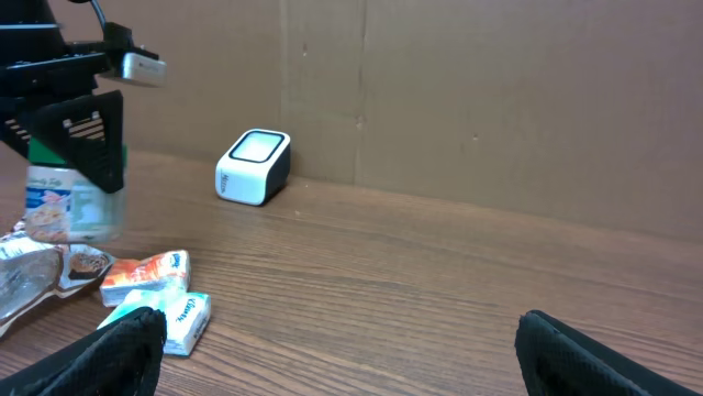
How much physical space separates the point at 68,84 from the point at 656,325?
0.574 metres

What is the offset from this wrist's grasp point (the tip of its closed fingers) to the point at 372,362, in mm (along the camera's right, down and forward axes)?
(21, 108, 211)

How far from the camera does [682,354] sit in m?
0.331

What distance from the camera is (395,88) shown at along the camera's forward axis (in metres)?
0.569

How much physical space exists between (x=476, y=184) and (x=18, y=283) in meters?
0.592

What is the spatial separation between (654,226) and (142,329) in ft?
2.234

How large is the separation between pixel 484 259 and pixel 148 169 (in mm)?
603

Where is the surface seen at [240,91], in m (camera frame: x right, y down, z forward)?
(-0.199, -0.192, 0.653)

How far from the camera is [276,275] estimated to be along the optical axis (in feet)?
1.326

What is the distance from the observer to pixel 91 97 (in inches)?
10.62

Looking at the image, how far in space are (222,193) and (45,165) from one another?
0.294m

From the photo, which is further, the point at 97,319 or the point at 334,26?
the point at 334,26

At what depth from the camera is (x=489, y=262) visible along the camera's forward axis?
45.3 centimetres

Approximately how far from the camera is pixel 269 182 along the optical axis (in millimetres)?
555

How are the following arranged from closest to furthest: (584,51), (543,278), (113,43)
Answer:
(113,43), (543,278), (584,51)

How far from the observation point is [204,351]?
1.002 ft

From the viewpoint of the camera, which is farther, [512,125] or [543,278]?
[512,125]

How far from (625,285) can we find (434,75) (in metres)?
0.374

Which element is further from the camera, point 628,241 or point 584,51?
point 628,241

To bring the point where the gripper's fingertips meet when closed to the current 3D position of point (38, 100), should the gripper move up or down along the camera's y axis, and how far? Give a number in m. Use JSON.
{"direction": "up", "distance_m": 0.102}

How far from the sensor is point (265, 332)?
0.328 m

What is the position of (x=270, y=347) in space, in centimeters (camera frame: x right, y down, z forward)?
(-6.9, 13.3, 31.4)

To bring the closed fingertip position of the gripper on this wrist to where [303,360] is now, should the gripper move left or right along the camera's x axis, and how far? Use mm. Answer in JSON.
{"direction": "left", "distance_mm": 38}

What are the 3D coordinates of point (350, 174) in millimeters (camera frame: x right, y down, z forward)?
(5, -40, 648)

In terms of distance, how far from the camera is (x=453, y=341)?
1.084ft

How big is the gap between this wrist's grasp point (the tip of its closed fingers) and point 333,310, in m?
0.277

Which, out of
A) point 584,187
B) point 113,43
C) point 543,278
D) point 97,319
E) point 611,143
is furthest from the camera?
point 584,187
